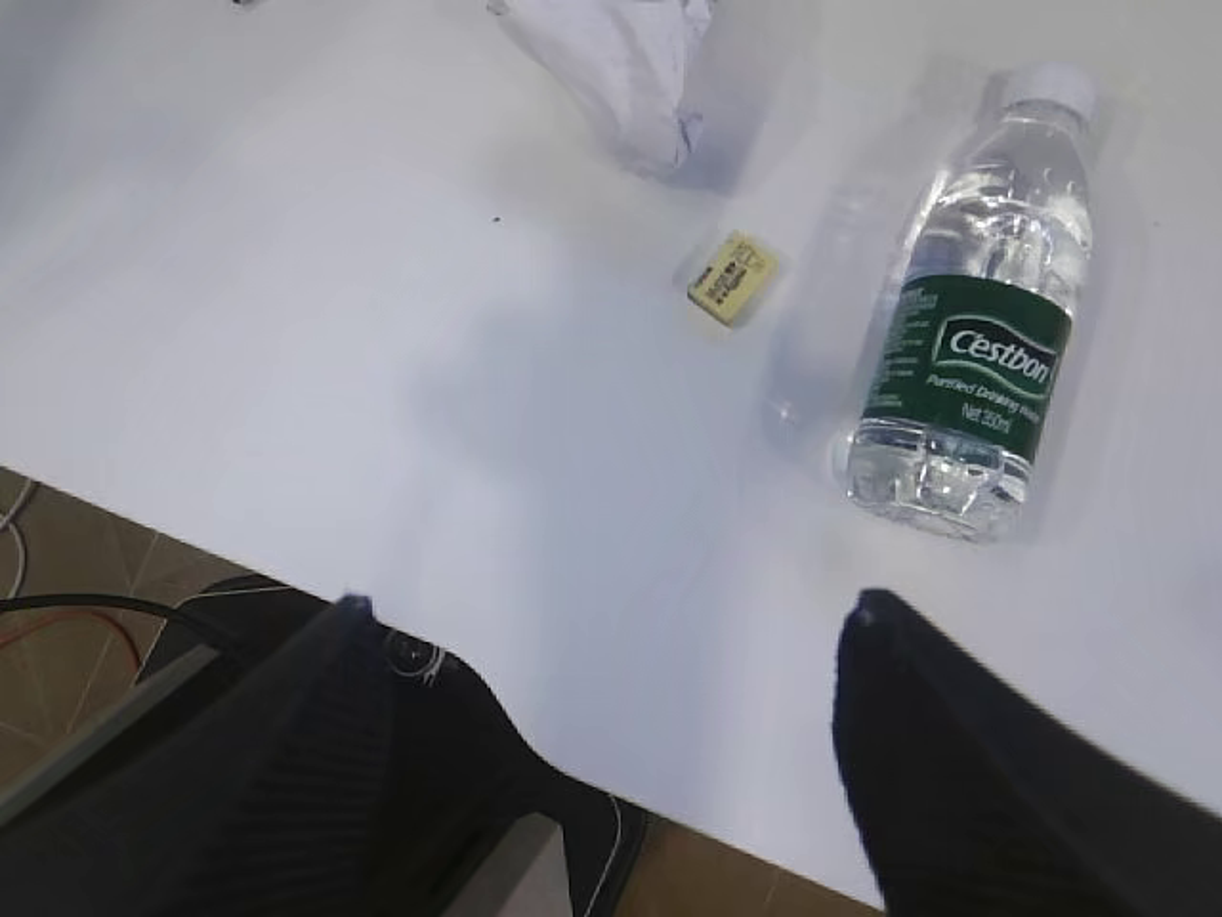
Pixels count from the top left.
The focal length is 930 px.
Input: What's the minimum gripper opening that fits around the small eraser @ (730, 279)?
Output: ~2.2 centimeters
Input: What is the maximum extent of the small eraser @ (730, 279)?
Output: ~3.3 centimeters
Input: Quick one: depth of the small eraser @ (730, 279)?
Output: ~37.2 centimeters
